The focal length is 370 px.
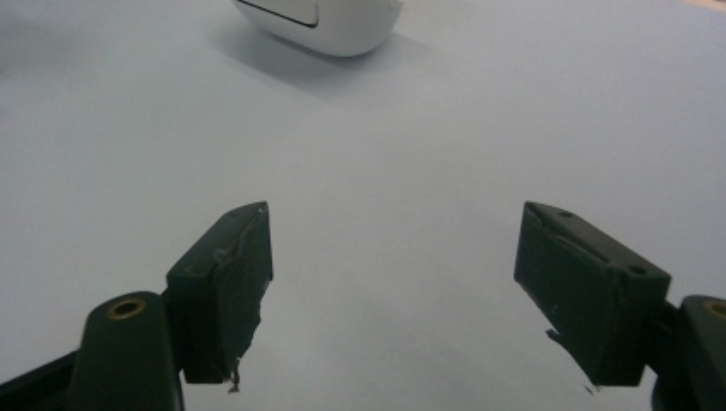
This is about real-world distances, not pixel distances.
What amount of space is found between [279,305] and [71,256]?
0.115 meters

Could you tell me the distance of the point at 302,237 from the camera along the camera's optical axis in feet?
0.610

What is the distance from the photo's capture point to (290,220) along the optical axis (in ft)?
0.629

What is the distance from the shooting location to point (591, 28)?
0.878 ft

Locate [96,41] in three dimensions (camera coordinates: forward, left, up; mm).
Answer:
(295, 212, 130)

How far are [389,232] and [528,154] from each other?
0.300 ft

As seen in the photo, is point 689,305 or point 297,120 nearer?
point 689,305

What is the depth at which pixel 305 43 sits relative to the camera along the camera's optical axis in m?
0.237

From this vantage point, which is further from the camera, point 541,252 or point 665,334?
point 541,252

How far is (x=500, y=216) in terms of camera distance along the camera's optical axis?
0.611 ft

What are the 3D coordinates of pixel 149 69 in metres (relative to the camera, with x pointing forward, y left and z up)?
(0.270, 0.155, 0.099)

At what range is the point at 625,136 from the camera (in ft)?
0.691

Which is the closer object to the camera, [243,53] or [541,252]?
[541,252]

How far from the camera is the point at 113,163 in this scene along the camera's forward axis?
222 mm

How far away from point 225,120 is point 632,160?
0.238 metres

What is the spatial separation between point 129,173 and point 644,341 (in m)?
0.244

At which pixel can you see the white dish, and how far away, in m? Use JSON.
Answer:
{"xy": [331, 21], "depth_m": 0.217}

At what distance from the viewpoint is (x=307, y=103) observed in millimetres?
239
